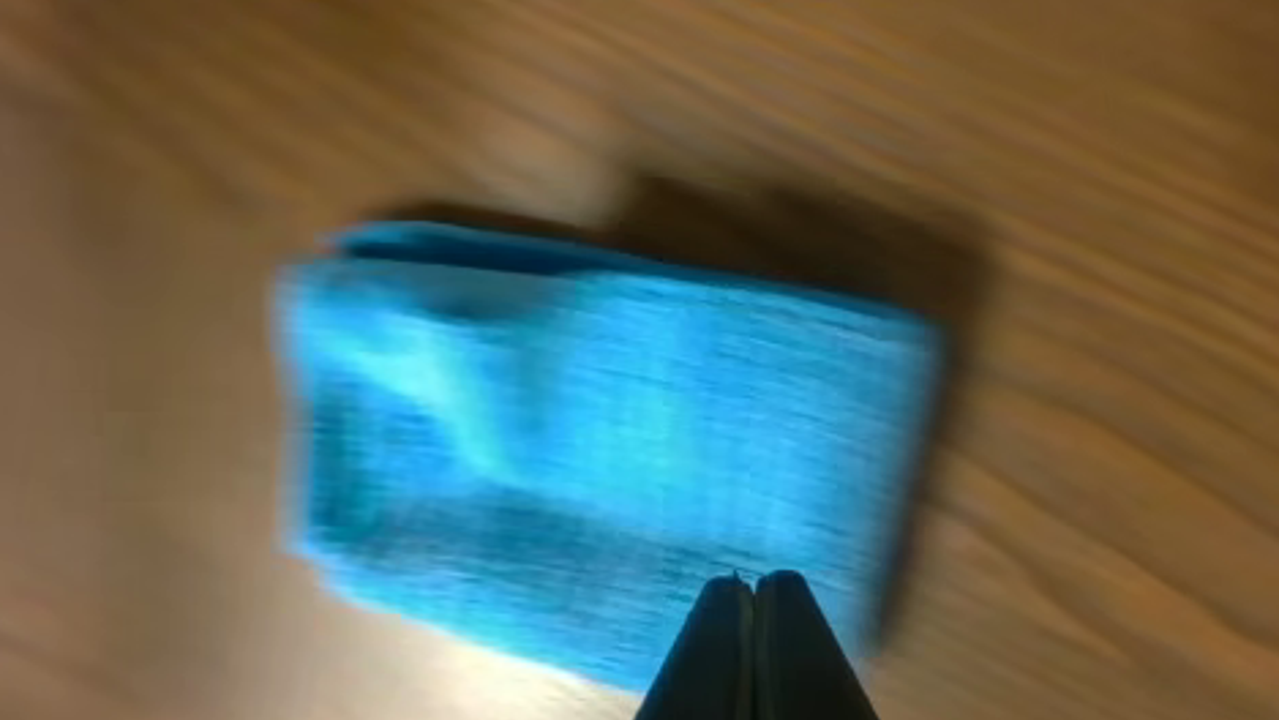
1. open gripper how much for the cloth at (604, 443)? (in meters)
It measures about 0.107m.
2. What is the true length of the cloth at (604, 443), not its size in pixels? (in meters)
close to 0.167m
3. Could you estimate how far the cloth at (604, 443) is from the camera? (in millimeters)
The depth is 219mm.
